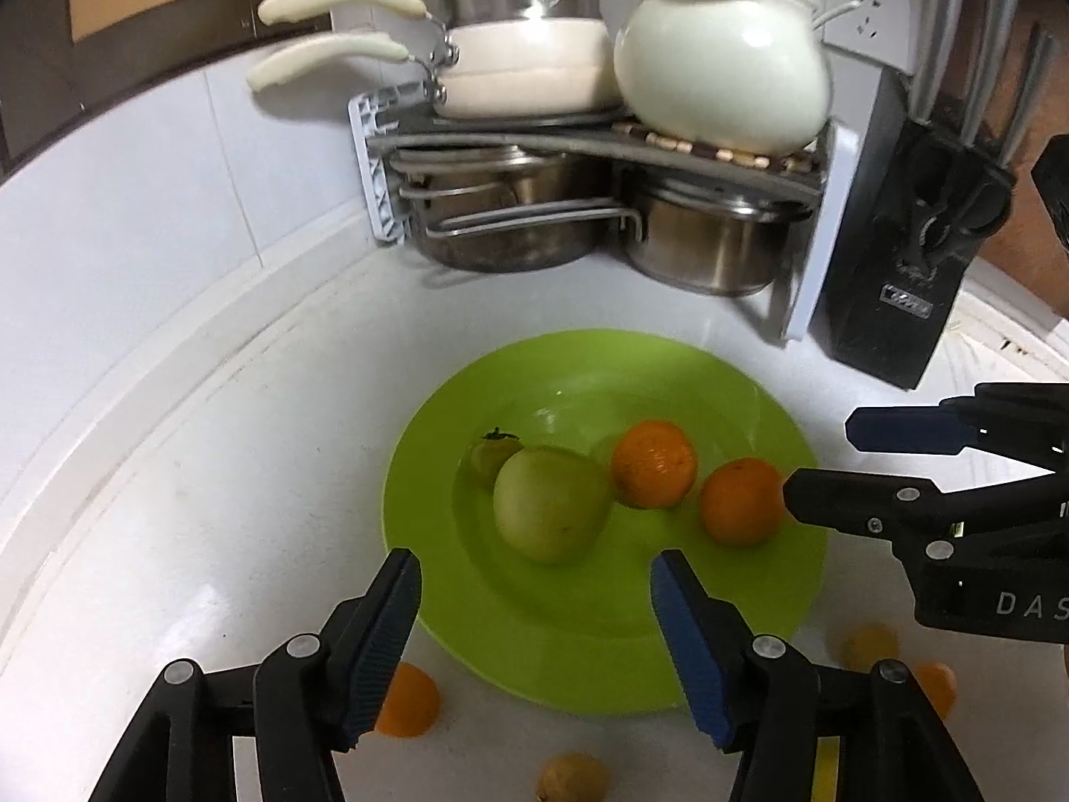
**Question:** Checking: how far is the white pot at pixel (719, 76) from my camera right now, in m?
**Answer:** 0.186 meters

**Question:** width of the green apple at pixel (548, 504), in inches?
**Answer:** 1.9 inches

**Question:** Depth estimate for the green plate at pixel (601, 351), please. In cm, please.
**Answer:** 27.8 centimeters

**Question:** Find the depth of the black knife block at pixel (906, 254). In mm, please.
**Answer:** 214 millimeters

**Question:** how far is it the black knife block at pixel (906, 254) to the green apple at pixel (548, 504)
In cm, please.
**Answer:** 29.0 centimeters

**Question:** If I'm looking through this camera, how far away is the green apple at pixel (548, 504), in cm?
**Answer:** 17.4 centimeters

